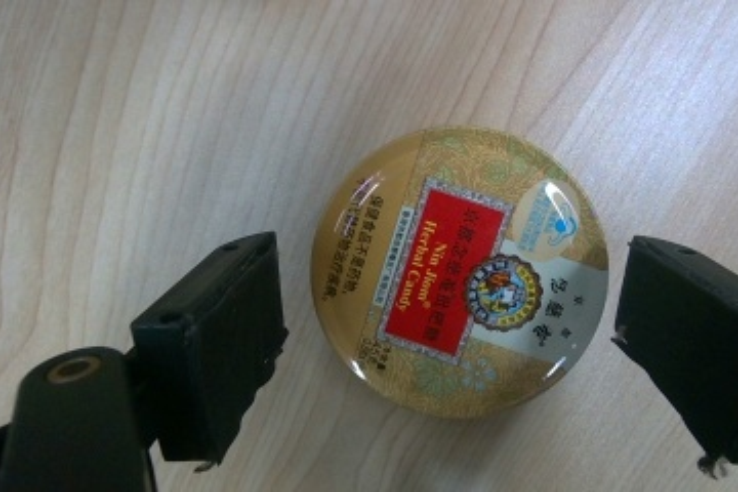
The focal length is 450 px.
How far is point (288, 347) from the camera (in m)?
0.14
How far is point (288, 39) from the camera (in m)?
0.12
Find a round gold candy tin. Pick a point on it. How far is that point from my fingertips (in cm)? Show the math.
Where the fingertips would meet: pixel (448, 275), depth ≈ 11.4 cm
Round gold candy tin: pixel (460, 273), depth ≈ 8.9 cm
Ahead = object depth − fingertip depth = 8.9 − 11.4 = -2.5 cm
Right of the fingertips ≈ 0.0 cm
Down from the fingertips ≈ -0.2 cm
Total distance = √(ahead² + right² + down²) = √((-2.5)² + 0.0² + (-0.2)²) = 2.5 cm
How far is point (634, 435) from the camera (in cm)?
13.0
